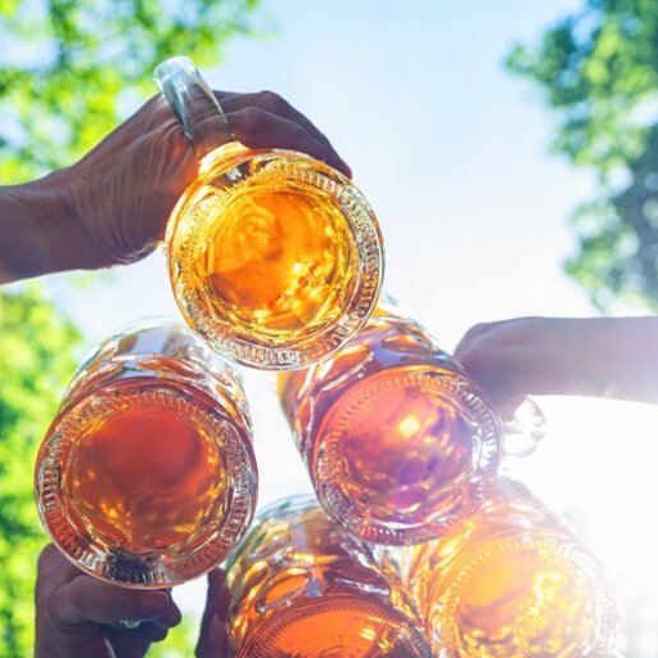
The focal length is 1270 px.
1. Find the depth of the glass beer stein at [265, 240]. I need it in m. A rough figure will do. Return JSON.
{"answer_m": 0.55}
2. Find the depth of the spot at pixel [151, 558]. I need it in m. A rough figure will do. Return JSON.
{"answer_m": 0.55}
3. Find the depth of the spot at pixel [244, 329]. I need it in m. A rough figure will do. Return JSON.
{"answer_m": 0.56}
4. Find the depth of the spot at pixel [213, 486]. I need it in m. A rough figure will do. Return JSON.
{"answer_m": 0.55}
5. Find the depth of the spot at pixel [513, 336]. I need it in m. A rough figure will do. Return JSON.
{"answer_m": 0.65}
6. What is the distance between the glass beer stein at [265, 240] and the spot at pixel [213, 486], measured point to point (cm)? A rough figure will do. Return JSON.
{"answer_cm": 11}
